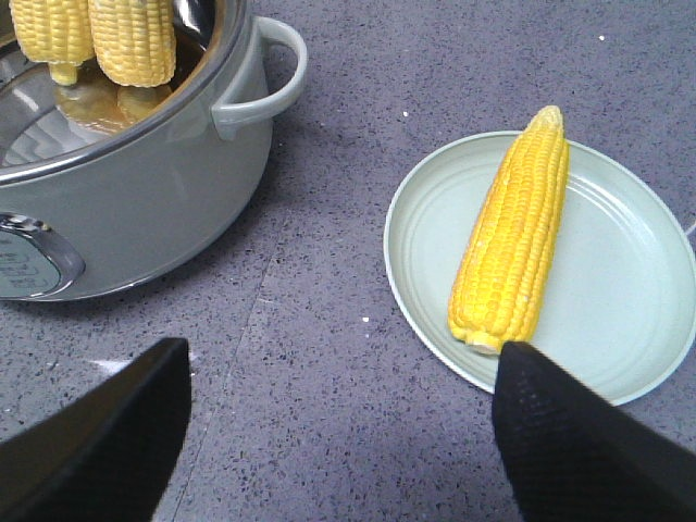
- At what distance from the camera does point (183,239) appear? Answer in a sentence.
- Point (183,239) sits about 31.3 cm away.
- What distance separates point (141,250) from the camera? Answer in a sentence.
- The camera is 29.7 cm from point (141,250).
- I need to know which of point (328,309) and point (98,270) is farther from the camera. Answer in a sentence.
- Point (328,309) is deeper.
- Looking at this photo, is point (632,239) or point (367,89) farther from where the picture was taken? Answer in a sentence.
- That's point (367,89).
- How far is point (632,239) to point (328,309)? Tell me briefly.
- roughly 21.0 cm
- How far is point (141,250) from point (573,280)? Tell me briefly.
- 27.0 cm
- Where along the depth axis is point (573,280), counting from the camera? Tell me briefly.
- Approximately 36.0 cm.
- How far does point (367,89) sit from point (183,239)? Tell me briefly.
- approx 21.8 cm
